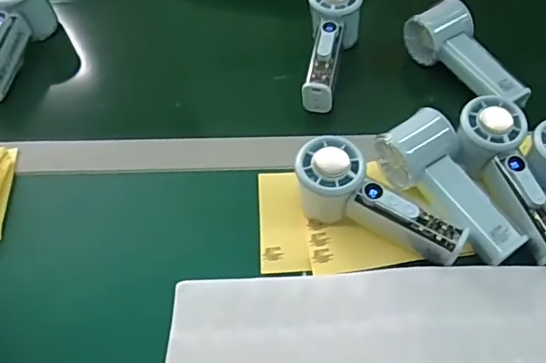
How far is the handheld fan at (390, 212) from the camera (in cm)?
44.0
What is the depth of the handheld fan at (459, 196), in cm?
45.5
